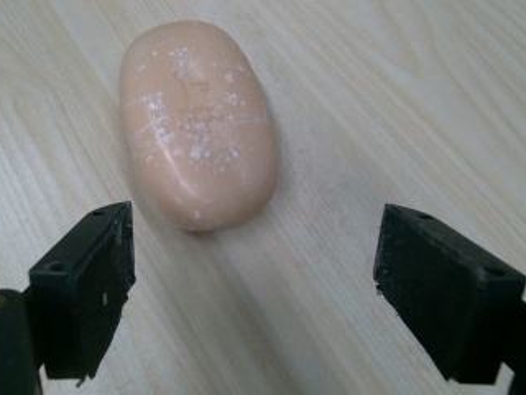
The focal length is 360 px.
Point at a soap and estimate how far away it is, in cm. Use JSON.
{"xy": [199, 124], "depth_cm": 13.5}
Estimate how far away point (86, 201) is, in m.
0.154
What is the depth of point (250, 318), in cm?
14.5
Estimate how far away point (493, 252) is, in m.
0.156
